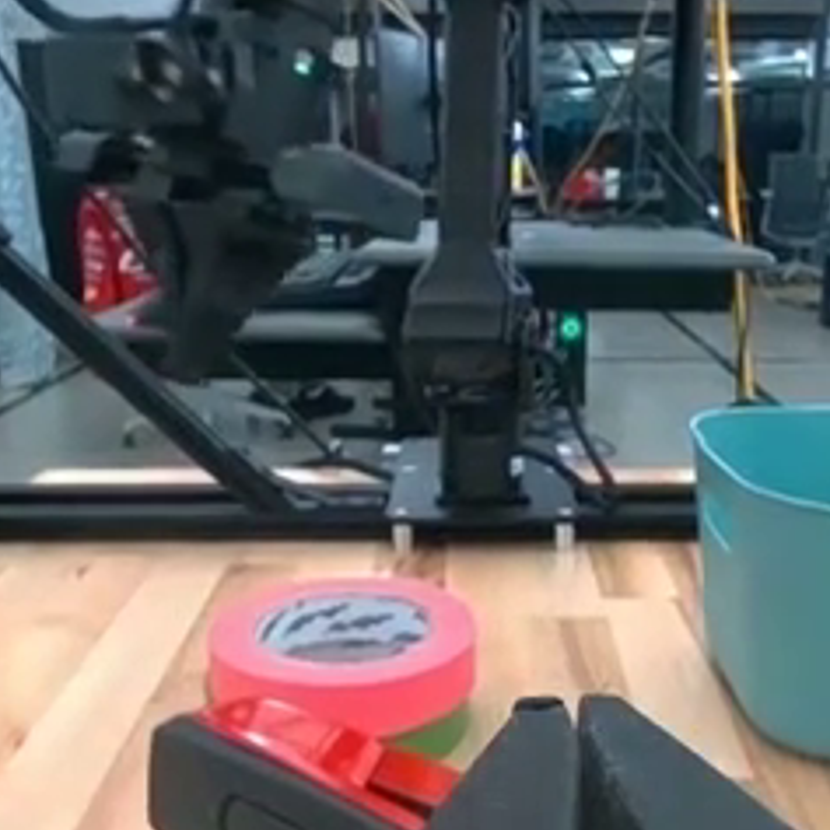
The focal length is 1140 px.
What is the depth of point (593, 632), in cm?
63.4
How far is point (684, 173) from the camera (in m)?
1.65
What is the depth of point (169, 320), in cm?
48.6
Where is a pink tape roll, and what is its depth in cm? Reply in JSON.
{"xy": [344, 646], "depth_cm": 49.2}
